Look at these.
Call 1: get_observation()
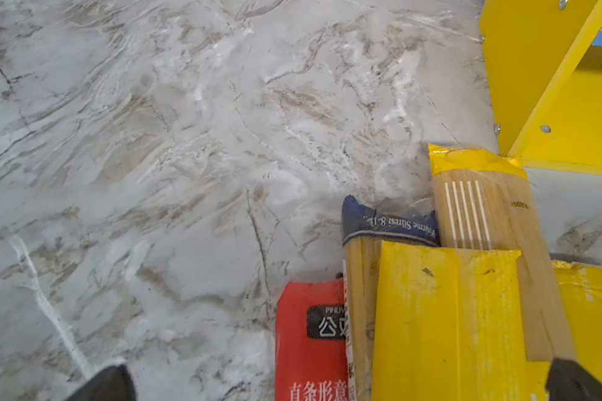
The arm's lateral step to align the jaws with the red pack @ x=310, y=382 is 1.8 cm left.
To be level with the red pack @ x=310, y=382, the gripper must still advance 10.5 cm.
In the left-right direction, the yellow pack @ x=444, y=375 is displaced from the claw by 5.4 cm right.
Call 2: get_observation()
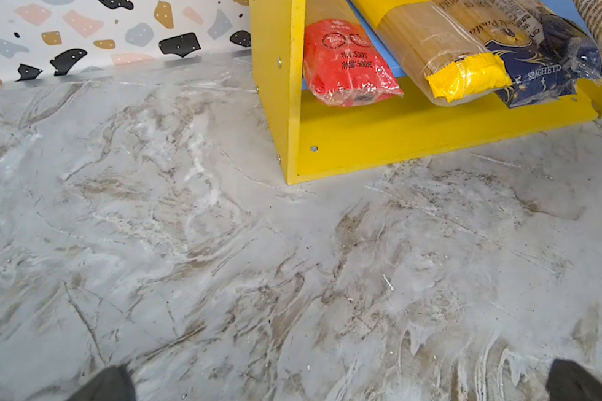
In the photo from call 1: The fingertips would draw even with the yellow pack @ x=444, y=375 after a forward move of 8.2 cm.
